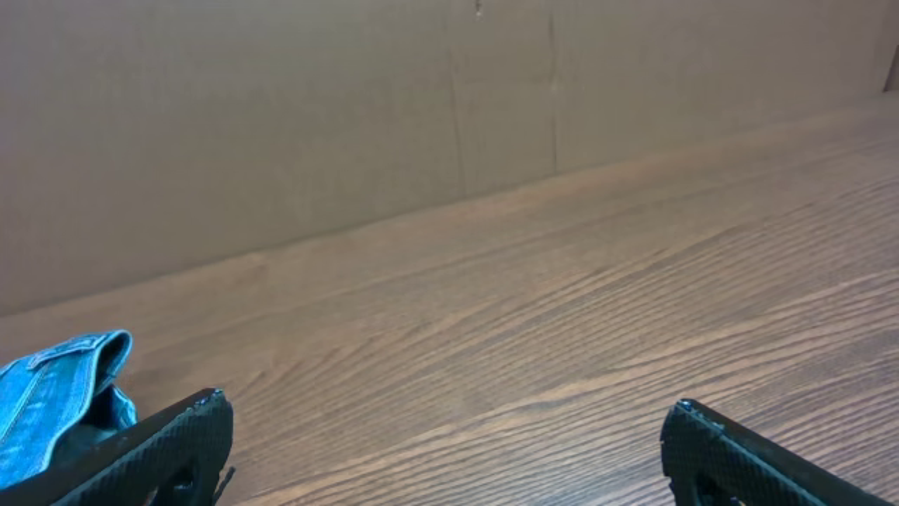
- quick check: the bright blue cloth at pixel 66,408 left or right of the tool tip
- Left.
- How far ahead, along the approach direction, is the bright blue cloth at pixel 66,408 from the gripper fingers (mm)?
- Around 124 millimetres.
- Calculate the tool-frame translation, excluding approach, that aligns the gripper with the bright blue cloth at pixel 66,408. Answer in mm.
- Left: 221 millimetres; down: 122 millimetres.
